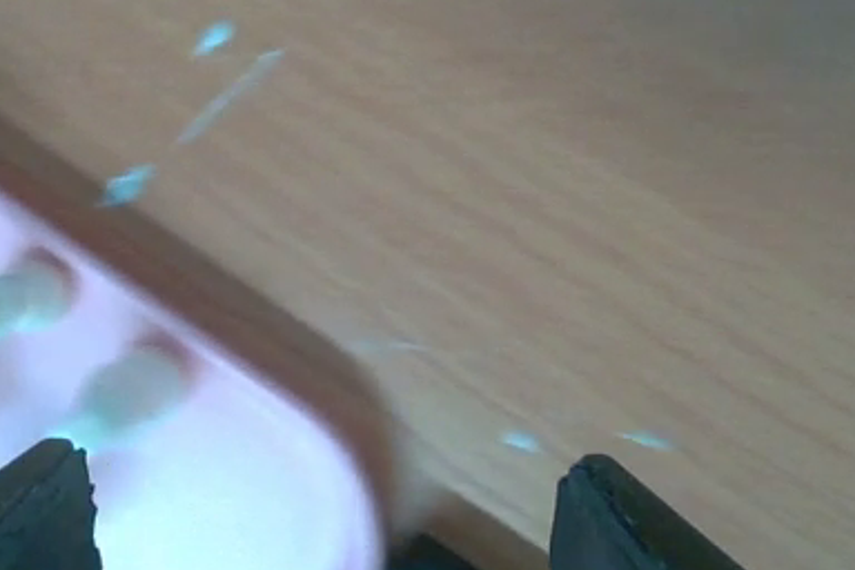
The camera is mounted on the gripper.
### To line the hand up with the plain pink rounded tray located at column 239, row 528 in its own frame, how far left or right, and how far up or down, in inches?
Shift 0.8 inches to the left and 3.0 inches down.

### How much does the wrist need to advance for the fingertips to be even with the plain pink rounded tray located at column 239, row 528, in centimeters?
6.7 centimeters from the fingertips.

